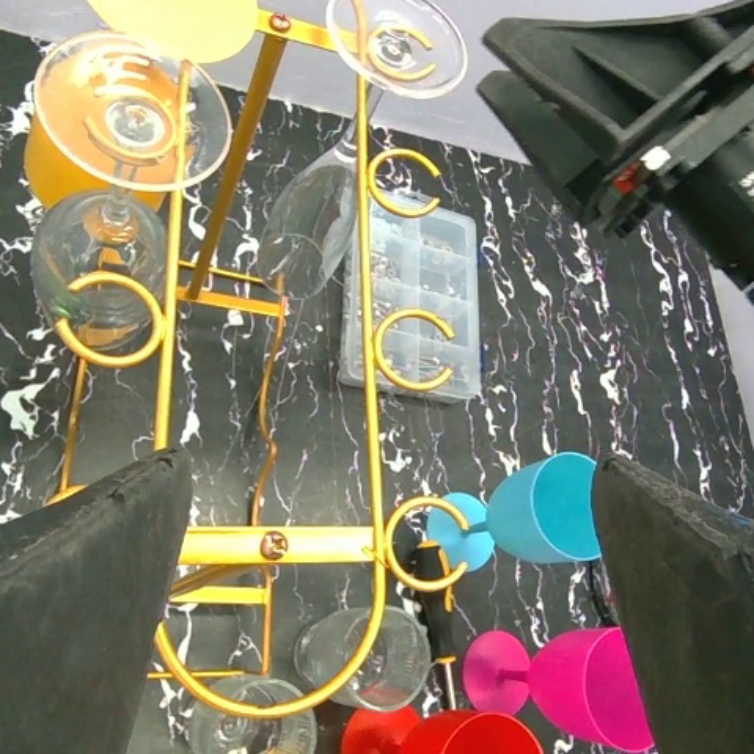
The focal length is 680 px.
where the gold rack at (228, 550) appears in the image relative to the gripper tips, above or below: below
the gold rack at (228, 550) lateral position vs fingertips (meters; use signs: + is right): -0.053
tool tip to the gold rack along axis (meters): 0.018
